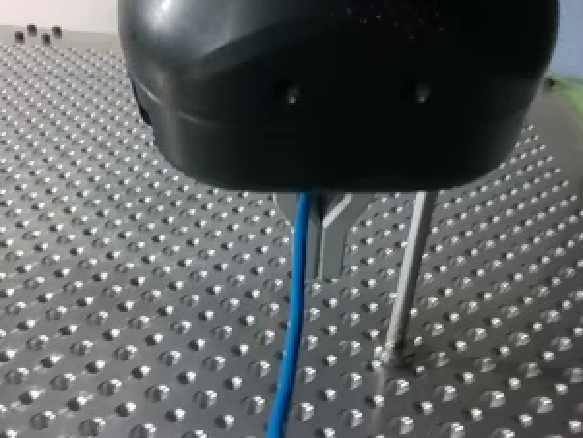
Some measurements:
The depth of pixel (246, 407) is 23.9 centimetres.
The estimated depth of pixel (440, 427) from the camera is 23.7 centimetres.
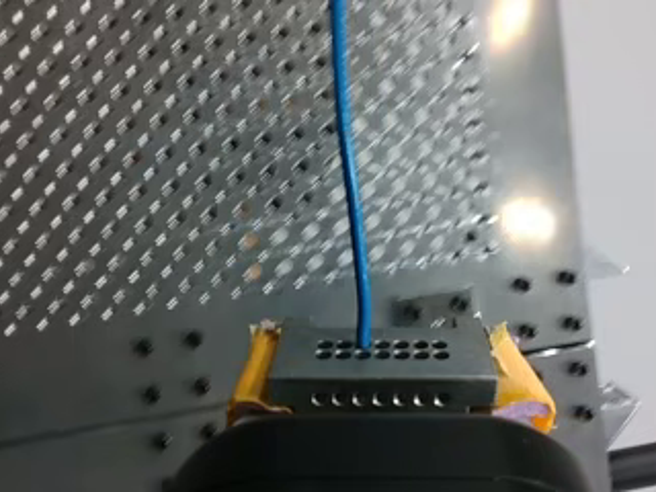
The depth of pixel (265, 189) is 38.7 centimetres.
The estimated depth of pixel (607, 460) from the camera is 39.6 centimetres.
